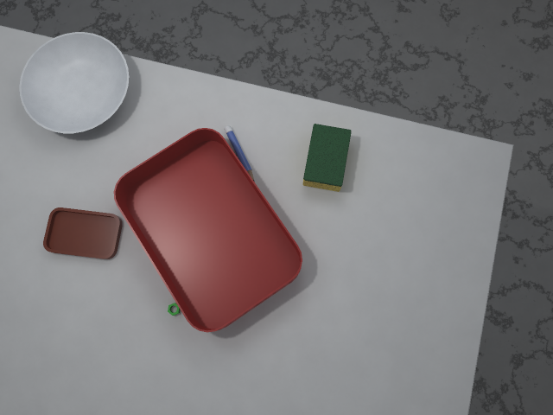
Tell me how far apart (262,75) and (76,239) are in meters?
1.158

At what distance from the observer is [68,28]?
1772mm

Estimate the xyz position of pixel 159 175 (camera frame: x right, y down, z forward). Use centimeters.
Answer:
(-18.5, -5.0, 73.2)

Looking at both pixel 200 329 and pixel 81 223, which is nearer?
pixel 200 329

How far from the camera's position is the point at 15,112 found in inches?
30.13

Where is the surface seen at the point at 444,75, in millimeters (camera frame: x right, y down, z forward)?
(611, -479, 1689)

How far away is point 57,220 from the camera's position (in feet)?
2.365

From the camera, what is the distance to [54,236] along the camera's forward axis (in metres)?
0.716

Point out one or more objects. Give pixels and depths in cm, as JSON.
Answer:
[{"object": "tray", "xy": [83, 233], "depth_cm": 71.5}, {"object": "sponge", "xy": [327, 157], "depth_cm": 69.5}]

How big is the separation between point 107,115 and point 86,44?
132 millimetres

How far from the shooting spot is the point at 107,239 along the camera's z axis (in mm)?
712

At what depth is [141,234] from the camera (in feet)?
2.286

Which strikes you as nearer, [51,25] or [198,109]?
[198,109]

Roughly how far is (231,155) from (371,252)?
0.868 feet

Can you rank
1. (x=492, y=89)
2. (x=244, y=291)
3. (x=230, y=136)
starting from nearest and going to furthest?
1. (x=244, y=291)
2. (x=230, y=136)
3. (x=492, y=89)

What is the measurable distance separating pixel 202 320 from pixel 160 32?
1.397m

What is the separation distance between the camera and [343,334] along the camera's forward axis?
26.62 inches

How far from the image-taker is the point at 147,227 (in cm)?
71.5
